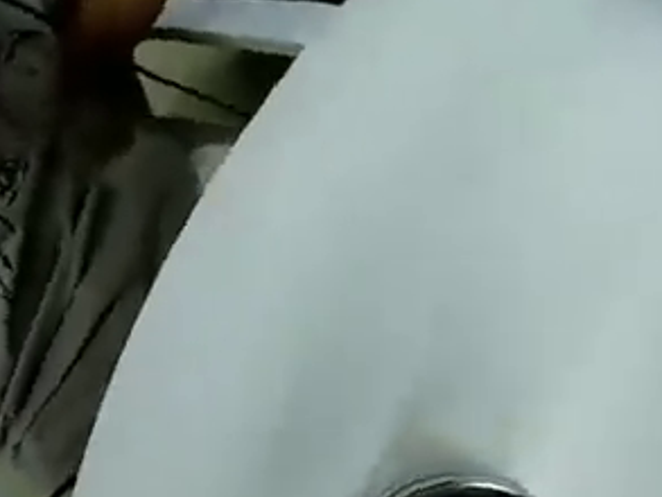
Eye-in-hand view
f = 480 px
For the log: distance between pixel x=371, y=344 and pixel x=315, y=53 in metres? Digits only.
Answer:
0.19
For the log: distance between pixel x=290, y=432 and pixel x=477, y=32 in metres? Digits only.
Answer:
0.26
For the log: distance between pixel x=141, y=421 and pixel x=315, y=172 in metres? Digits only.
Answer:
0.16
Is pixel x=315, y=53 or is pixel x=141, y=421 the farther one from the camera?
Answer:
pixel x=315, y=53
